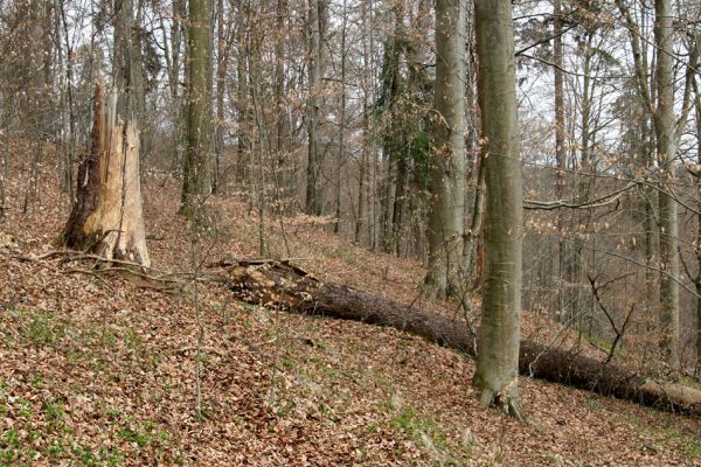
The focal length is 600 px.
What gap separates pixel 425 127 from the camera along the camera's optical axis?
20.8 meters

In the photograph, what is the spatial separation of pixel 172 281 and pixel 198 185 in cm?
484

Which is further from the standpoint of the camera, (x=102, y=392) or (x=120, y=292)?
(x=120, y=292)

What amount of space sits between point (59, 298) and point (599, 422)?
314 inches

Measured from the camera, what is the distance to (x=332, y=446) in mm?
5973

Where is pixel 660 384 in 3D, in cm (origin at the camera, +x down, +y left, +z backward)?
(274, -563, -1084)

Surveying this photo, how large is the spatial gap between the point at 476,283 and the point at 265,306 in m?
6.81

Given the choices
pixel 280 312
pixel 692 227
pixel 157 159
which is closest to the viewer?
pixel 280 312

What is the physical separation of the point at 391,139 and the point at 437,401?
1427 centimetres

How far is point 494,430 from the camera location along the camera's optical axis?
7609 mm

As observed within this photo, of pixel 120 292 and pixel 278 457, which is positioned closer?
pixel 278 457

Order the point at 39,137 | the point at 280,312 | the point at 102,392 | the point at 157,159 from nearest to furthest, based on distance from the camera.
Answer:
the point at 102,392
the point at 280,312
the point at 39,137
the point at 157,159

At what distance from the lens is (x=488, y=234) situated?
816 cm

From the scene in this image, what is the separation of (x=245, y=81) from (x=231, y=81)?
185cm

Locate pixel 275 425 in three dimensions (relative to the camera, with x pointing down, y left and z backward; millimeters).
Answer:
(1926, 755, -5992)

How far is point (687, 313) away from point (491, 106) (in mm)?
22420

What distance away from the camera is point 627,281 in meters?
15.0

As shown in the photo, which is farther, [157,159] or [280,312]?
[157,159]

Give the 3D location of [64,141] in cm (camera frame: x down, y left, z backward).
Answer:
(-194, 605, -1266)

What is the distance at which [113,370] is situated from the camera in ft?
19.1

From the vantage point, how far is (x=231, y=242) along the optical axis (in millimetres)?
13336

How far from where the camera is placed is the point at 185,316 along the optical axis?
7758 millimetres

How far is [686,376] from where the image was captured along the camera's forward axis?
41.3ft
